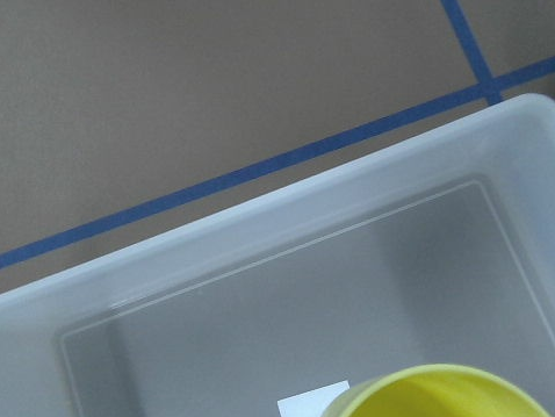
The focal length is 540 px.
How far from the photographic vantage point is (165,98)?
37.2 cm

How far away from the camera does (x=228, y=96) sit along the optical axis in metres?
0.366

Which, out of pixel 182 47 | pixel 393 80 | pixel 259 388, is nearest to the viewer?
pixel 259 388

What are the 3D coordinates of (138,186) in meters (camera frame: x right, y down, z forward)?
(-0.093, -0.015, 0.363)

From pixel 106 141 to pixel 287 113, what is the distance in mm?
127

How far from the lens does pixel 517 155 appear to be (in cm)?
30.9

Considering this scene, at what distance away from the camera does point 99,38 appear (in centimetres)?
38.7

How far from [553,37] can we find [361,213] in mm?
167

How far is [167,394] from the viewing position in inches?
13.12

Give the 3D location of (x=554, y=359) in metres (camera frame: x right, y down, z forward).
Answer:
(0.159, 0.087, 0.309)

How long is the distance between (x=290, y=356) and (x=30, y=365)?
16.0 cm

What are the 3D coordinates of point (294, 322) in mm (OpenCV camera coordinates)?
(10, 70, 331)

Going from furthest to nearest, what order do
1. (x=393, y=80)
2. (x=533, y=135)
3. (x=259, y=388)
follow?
(x=393, y=80)
(x=259, y=388)
(x=533, y=135)

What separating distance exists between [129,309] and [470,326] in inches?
8.29

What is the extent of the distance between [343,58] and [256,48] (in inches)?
2.37

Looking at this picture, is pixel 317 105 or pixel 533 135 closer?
pixel 533 135

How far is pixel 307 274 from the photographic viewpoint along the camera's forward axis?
13.21 inches

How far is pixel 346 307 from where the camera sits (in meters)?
0.329

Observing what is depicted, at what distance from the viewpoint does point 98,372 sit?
1.118ft

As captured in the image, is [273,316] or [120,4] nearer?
[273,316]

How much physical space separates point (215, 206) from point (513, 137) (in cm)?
18.3

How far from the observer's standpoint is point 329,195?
0.284 metres

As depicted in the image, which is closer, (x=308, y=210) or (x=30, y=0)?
(x=308, y=210)
